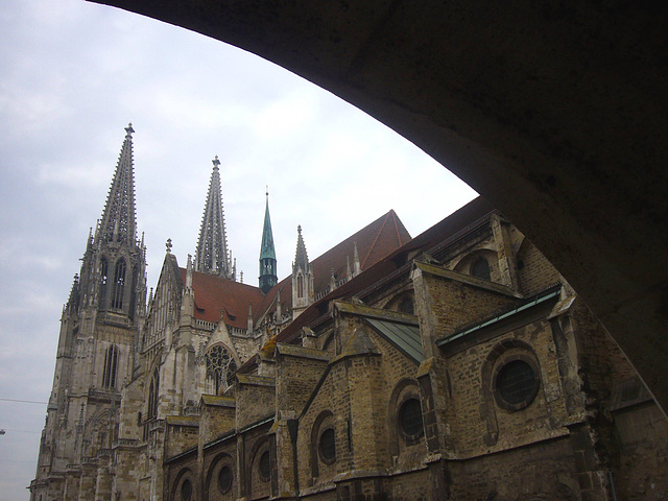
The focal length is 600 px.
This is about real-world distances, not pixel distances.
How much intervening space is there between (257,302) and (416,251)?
3072 centimetres

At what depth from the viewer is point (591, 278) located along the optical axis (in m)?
2.23

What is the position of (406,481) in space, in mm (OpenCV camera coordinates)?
(1650, 5259, 13648)

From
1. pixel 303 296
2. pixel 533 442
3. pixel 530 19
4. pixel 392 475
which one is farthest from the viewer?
pixel 303 296

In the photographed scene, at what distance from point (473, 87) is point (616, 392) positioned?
973 centimetres

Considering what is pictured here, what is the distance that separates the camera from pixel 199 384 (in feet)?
125

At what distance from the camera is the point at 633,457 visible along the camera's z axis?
961 cm

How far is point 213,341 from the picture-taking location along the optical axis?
135 feet

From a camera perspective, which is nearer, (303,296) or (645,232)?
(645,232)

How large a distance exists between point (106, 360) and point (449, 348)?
52.1 m

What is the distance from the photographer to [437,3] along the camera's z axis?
1823 mm

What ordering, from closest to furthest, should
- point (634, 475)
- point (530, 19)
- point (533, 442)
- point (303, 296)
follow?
point (530, 19)
point (634, 475)
point (533, 442)
point (303, 296)

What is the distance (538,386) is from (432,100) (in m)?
10.8

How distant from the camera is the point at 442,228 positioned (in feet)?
76.4

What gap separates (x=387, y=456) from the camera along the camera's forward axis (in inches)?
567

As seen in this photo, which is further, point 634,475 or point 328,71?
point 634,475

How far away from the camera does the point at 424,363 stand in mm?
13672

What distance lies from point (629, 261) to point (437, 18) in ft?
3.51

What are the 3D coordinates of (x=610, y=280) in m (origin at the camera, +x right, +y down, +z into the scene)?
(1.00, 0.11, 2.18)

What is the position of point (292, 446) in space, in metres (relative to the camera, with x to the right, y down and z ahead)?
(-1.22, 5.80, 17.78)

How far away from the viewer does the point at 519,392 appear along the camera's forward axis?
39.9ft

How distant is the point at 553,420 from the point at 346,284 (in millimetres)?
17190
